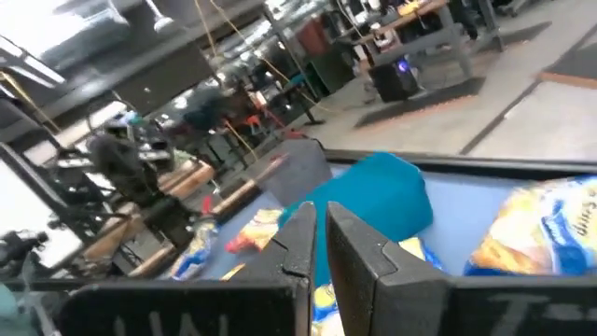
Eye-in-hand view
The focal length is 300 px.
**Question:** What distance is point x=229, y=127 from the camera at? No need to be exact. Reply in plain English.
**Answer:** Close to 4.0 metres.

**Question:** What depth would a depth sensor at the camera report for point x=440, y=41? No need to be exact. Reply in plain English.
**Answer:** Somewhere near 2.9 metres.

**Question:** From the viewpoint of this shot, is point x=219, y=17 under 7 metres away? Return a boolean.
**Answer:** True

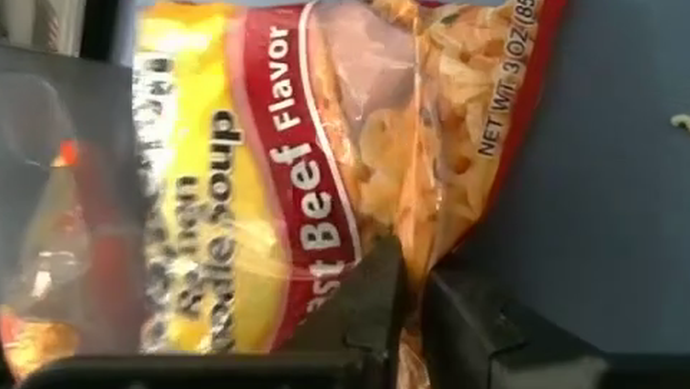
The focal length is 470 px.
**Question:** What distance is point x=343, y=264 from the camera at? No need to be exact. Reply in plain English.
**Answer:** Close to 0.1 metres.

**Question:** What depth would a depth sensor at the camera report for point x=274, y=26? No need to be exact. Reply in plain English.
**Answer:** Somewhere near 0.1 metres.

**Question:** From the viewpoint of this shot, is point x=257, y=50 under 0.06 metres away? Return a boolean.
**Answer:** False

